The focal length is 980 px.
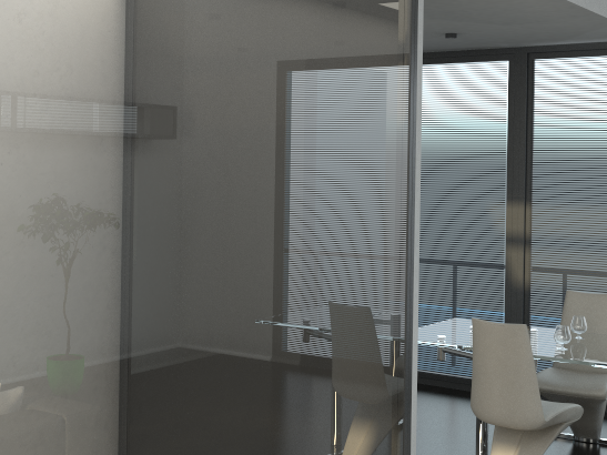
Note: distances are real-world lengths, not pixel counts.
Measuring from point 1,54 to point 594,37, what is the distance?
17.5 feet

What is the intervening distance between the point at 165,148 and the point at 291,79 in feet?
2.34

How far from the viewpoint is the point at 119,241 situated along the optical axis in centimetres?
285

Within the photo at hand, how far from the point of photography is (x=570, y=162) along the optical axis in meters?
7.33

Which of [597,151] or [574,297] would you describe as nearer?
[574,297]

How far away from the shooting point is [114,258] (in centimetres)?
283

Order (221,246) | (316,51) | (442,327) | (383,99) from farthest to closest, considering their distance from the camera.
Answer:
(442,327) → (383,99) → (316,51) → (221,246)

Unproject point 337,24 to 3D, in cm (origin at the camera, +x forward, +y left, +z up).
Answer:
(376, -13, 78)

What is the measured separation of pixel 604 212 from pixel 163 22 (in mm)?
5049

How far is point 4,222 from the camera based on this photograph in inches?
98.6

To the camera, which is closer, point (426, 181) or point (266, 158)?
point (266, 158)

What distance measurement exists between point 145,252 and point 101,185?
27 cm

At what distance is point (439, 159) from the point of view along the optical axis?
792 centimetres

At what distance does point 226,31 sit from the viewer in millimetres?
3201

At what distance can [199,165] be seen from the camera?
3121mm

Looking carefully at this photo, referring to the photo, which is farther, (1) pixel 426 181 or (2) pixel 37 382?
(1) pixel 426 181

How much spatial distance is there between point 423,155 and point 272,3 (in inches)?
187

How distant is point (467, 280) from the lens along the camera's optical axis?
7.84m

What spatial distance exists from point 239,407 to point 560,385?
10.6 ft

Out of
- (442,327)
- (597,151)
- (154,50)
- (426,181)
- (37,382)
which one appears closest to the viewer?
(37,382)

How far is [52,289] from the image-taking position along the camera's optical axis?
2.65 meters

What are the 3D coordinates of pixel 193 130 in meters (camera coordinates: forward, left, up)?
(3.09, 0.35, 0.31)

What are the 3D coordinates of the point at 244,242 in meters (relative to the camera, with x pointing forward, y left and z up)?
(3.34, 0.20, -0.05)
